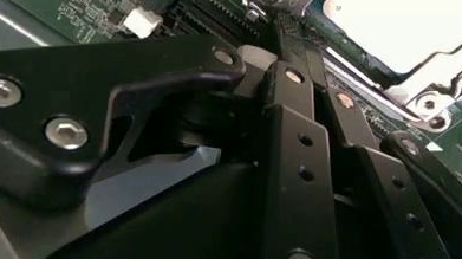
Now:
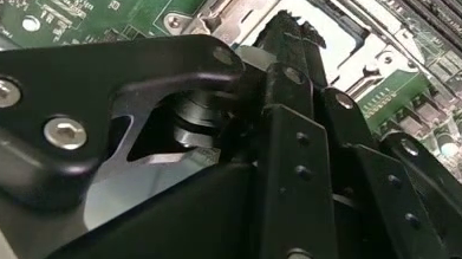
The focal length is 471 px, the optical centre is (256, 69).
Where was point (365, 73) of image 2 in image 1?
out of view
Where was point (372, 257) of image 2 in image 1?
on the gripper
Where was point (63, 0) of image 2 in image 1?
out of view
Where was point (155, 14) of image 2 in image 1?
out of view
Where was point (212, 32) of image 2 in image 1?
out of view
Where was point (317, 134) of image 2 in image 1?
on the gripper
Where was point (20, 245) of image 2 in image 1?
on the gripper
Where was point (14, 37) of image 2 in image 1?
out of view
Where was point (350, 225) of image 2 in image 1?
on the gripper
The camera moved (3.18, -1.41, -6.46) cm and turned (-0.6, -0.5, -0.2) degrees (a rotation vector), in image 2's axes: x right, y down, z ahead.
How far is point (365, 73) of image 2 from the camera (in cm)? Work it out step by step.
Match in image 1: out of view, so can't triangulate
Estimated depth ≈ 21.2 cm
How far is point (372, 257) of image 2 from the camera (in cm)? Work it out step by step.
Match in image 1: it moves with the camera, so can't triangulate
Estimated depth ≈ 7.9 cm
